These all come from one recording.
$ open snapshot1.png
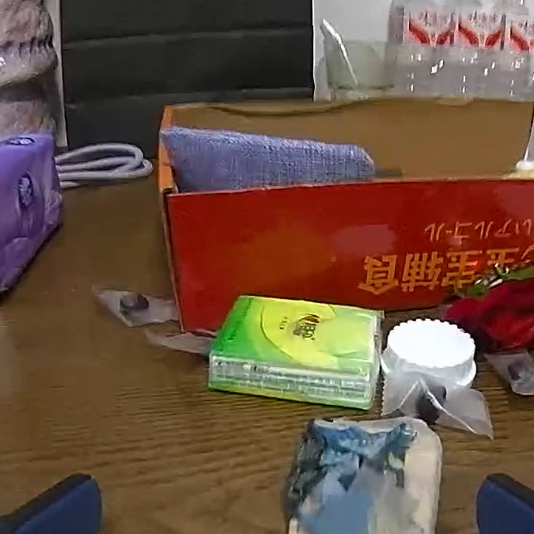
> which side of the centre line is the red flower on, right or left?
right
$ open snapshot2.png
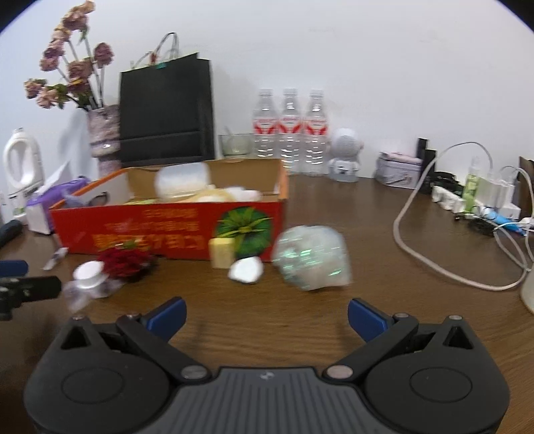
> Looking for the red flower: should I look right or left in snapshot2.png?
left
